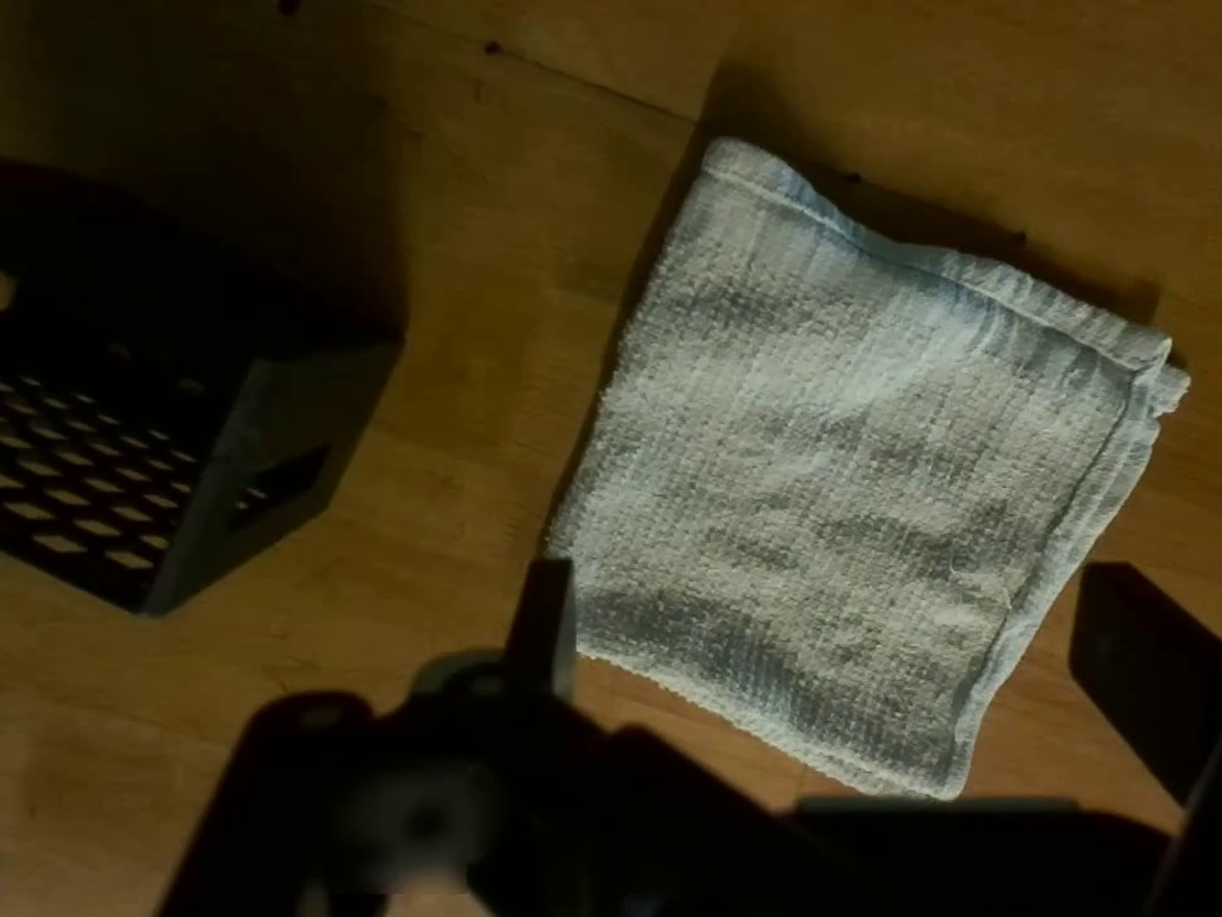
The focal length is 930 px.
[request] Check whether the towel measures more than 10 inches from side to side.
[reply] No.
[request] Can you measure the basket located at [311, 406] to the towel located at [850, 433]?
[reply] 7.7 inches.
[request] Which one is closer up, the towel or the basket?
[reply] The basket.
